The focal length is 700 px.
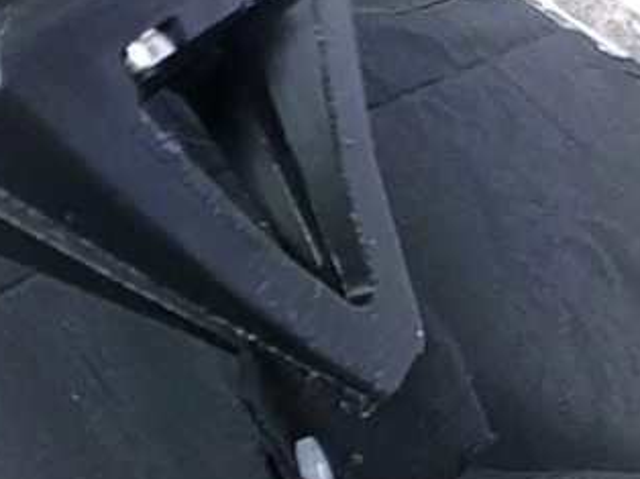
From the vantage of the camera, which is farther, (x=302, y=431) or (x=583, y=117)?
(x=583, y=117)

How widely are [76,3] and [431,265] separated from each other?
27.2cm

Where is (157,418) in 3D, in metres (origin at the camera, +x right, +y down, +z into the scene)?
(-0.062, 0.068, 0.256)

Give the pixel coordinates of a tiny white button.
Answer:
(314, 471)

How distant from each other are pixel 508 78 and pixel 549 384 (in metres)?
0.210

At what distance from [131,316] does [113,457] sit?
6.1cm

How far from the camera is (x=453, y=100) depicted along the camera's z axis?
40.1 cm

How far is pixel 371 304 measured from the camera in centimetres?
10.4

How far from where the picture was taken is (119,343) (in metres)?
0.273

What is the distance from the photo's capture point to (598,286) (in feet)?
1.096

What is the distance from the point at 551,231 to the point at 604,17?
257mm

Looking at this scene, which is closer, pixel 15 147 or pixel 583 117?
pixel 15 147

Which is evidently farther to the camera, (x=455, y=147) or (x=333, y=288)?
(x=455, y=147)

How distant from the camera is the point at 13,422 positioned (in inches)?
9.60

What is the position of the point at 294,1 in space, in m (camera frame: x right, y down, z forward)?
(-0.004, -0.035, 0.099)

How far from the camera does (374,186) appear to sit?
0.347 feet

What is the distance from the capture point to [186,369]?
0.271 meters

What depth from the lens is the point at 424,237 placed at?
0.334 meters
